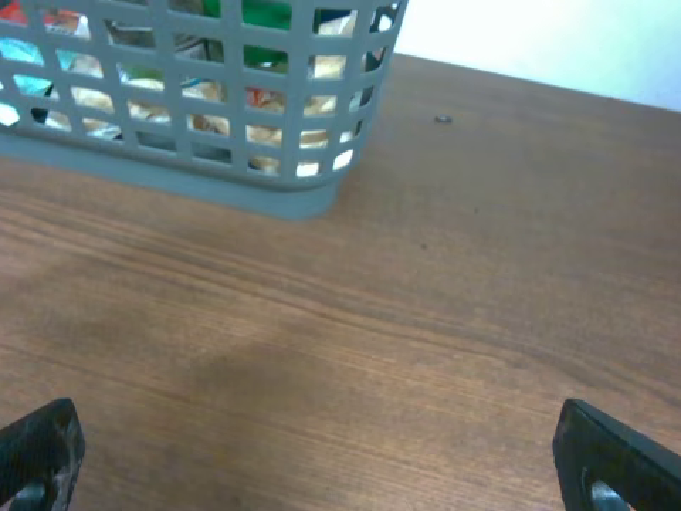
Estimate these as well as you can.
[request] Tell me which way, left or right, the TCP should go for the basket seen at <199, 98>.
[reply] left
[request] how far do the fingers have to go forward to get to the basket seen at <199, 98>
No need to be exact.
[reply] 21 centimeters
